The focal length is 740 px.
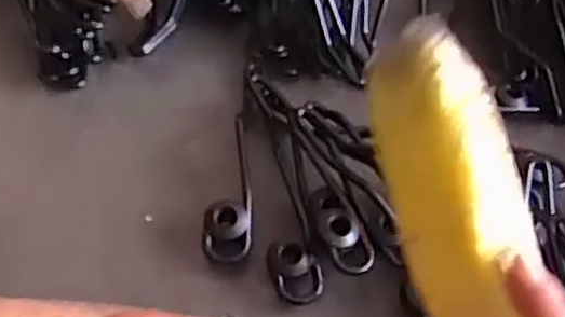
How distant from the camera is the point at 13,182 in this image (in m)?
0.60

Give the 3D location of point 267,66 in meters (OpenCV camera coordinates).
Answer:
(-0.013, -0.082, 0.664)

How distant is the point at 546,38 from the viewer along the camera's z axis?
2.163 ft

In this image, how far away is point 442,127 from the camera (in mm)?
287

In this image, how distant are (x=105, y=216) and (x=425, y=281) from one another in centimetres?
34.3

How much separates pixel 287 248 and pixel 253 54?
0.725ft

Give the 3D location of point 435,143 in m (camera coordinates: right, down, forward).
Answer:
(0.060, -0.006, 0.288)

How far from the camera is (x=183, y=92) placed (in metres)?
0.66

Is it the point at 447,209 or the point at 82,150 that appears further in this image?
the point at 82,150

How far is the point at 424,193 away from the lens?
292 mm

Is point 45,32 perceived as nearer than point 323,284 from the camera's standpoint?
No

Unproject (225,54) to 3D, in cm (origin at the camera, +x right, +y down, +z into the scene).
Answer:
(-5.2, -9.6, 69.0)

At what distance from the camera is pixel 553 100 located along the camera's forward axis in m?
0.64

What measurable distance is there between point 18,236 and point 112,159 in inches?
3.68

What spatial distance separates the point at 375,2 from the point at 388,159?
1.343ft

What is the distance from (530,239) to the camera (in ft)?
0.95

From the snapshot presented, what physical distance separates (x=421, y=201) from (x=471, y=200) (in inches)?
0.81

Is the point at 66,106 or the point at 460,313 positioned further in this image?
the point at 66,106

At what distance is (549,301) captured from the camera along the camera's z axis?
270 mm

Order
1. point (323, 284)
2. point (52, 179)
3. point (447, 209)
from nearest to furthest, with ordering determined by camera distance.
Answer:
point (447, 209) → point (323, 284) → point (52, 179)

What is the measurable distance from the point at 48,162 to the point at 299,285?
0.23m

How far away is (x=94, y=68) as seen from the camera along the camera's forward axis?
2.236ft

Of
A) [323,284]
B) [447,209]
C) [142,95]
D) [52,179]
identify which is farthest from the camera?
[142,95]
